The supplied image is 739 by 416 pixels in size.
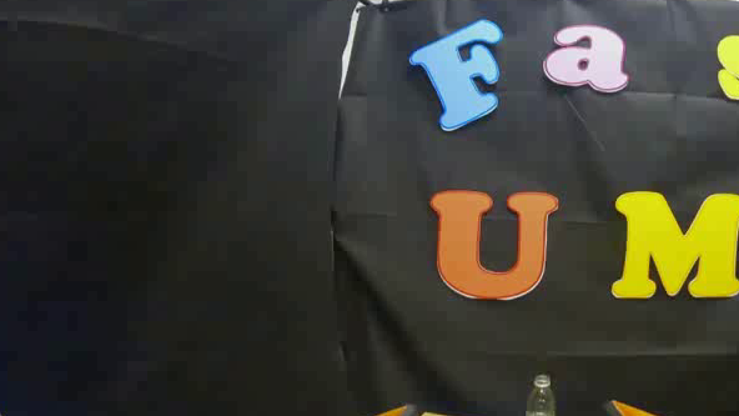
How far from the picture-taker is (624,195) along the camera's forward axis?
734 mm

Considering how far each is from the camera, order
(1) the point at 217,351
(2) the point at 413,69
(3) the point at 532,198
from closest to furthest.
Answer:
(1) the point at 217,351 → (3) the point at 532,198 → (2) the point at 413,69

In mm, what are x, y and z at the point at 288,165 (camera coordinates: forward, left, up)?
(939, 198, 112)

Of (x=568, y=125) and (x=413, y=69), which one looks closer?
(x=568, y=125)

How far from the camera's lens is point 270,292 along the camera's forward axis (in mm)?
863

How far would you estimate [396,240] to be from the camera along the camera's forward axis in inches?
38.10

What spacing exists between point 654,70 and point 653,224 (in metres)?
0.46

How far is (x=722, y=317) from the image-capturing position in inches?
22.78

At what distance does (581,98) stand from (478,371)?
78.8cm

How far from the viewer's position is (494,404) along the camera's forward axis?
0.80m

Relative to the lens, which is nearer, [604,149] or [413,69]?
[604,149]

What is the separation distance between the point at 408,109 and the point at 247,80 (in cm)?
42.9

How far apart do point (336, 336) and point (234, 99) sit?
682 mm

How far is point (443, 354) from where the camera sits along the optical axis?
0.86 m

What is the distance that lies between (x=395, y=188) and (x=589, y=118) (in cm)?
51.2

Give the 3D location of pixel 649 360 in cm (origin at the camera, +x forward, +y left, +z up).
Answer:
(65.2, -58.8, -39.0)

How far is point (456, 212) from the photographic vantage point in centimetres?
91.9

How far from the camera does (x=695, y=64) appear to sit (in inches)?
27.37

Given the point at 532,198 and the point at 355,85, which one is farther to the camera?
the point at 355,85

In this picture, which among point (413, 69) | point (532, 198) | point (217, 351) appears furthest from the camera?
point (413, 69)

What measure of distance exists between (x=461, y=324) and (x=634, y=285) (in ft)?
1.34

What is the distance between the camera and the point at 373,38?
111.2 cm

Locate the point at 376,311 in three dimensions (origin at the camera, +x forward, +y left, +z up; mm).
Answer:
(958, -7, -285)
